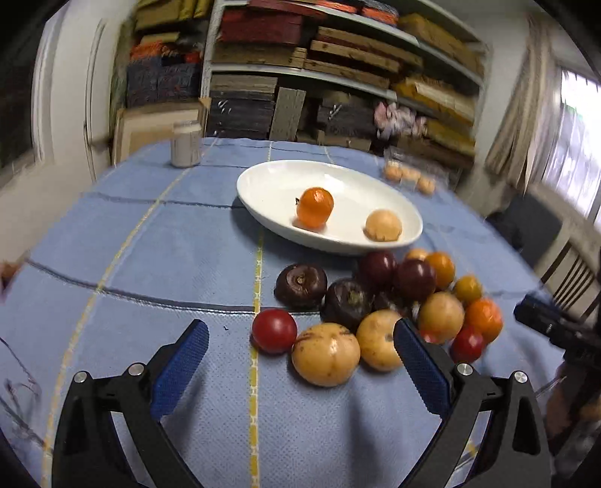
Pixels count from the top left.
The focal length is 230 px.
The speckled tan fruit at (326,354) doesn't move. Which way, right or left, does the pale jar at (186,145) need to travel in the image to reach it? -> right
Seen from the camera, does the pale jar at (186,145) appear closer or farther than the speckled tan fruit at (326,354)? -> farther
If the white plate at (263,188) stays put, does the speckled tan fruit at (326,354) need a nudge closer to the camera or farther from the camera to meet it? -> farther
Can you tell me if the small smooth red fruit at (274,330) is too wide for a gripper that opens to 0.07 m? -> no
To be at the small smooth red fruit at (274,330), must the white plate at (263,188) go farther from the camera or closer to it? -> closer
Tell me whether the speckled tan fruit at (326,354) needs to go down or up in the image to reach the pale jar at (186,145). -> up
